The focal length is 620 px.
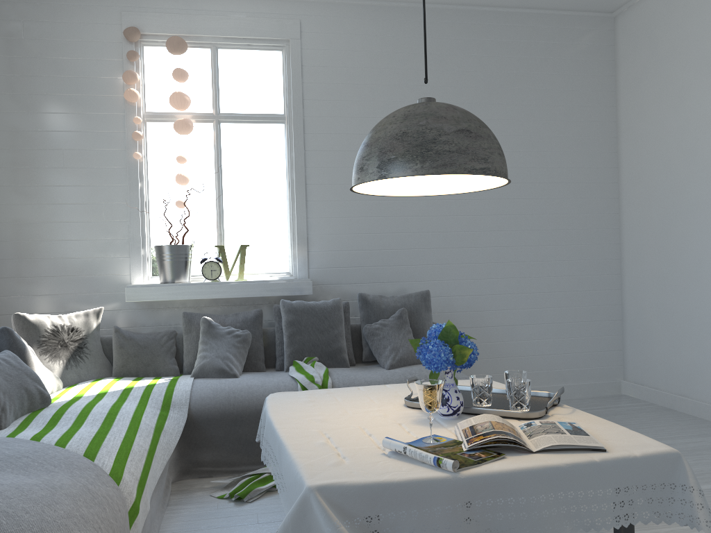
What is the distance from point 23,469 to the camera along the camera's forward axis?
7.98ft

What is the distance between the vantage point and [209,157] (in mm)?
5314

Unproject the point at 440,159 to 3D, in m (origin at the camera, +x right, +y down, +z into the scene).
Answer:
(0.28, -0.39, 2.04)

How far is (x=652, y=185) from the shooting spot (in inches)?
216

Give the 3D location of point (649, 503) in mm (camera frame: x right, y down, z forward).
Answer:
(861, 661, 1802)

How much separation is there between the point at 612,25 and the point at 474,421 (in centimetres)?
528

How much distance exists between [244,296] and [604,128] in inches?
149

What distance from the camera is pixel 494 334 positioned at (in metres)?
5.74

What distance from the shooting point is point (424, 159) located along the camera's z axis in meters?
2.04

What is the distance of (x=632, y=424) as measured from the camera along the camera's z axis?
4845 mm

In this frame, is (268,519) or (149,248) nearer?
(268,519)

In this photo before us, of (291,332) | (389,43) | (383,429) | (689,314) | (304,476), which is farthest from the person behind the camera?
(389,43)

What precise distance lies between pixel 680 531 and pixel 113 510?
8.30 feet

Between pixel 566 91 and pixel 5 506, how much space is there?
18.3 feet

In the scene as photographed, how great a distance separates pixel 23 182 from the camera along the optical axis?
4969 mm

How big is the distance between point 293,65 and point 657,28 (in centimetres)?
319

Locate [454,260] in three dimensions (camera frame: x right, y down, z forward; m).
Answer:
(0.91, -0.16, 5.67)

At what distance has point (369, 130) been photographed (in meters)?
5.51

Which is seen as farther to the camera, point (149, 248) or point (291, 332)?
point (149, 248)

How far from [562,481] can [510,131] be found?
4.57m

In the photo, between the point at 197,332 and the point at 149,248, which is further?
the point at 149,248

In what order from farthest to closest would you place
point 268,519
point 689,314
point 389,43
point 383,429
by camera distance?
point 389,43 → point 689,314 → point 268,519 → point 383,429

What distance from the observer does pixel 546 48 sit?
583cm
